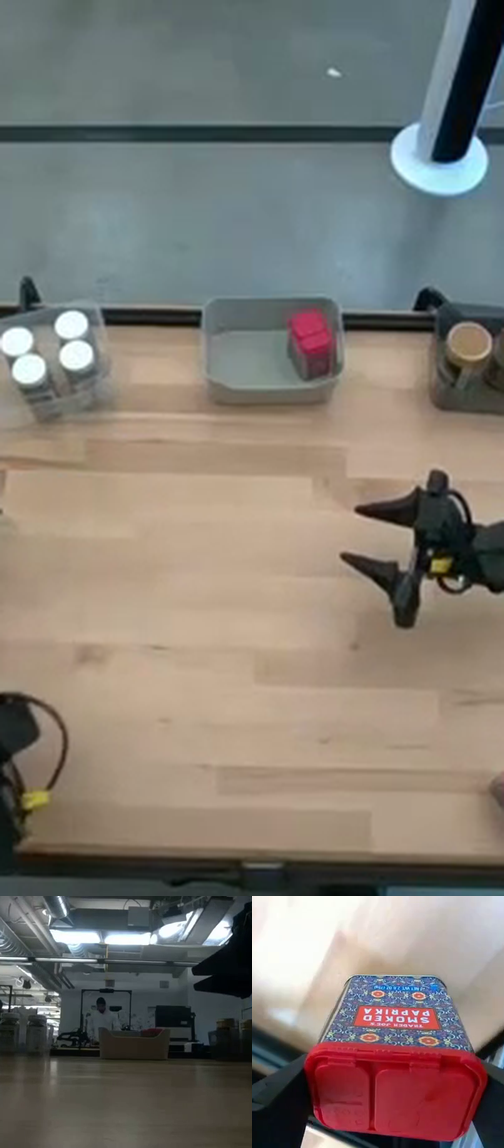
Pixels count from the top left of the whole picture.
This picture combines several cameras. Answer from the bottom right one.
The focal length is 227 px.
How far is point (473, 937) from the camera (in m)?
0.144
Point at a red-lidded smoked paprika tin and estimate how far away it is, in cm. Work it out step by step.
Pixel: (394, 1054)
Edge pixels: (315, 1045), (480, 1064)
Size in pixels = √((480 - 315)² + (1064 - 1045)²) = 166 px
Actual size ≈ 5.9 cm
Distance = focal length · actual size / size in pixels = 227 · 5.9 / 166 = 8.1 cm
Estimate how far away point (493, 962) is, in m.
0.151
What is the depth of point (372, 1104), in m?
0.092
